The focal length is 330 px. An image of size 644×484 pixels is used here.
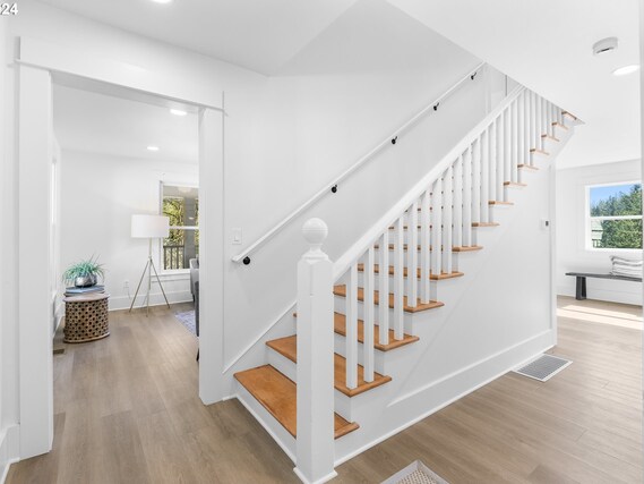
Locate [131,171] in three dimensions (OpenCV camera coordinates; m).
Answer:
(-2.95, -1.09, 5.23)

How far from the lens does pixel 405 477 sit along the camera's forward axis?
5.11ft

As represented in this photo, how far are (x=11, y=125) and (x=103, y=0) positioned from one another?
0.79 metres

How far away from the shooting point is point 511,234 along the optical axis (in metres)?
2.70

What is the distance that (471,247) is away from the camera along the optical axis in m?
2.33

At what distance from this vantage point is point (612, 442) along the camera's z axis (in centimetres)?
179

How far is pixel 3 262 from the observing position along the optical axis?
5.50ft

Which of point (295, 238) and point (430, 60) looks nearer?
point (295, 238)

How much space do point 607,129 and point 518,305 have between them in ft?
7.38

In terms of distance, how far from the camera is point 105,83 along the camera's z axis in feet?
6.30

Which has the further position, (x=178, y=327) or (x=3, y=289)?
(x=178, y=327)

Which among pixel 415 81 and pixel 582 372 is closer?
pixel 582 372

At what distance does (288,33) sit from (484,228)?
1884 millimetres

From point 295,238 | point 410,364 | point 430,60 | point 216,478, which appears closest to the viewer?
point 216,478

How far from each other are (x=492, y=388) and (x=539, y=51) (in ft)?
7.35

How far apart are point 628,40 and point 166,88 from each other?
2.67m

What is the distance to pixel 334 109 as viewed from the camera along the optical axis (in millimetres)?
2891

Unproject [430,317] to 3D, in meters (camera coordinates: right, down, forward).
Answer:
(0.67, 0.47, 2.05)

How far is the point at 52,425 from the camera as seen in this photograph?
1.85 m

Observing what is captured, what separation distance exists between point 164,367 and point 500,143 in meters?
3.32

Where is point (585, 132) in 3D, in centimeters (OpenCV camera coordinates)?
(288, -120, 358)

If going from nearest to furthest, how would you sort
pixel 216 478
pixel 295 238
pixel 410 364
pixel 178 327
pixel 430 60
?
pixel 216 478, pixel 410 364, pixel 295 238, pixel 430 60, pixel 178 327

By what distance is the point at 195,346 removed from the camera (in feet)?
11.2
